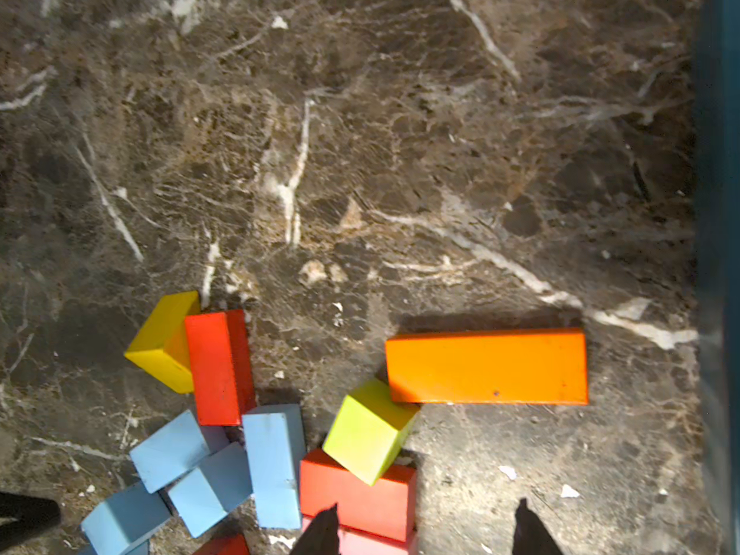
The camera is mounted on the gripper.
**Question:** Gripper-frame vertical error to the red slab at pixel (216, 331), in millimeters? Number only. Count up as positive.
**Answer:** -23

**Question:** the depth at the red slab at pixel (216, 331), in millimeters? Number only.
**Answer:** 218

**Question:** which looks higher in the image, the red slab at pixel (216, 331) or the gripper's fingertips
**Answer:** the red slab at pixel (216, 331)

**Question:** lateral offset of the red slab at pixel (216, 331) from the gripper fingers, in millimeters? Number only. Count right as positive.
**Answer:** -114

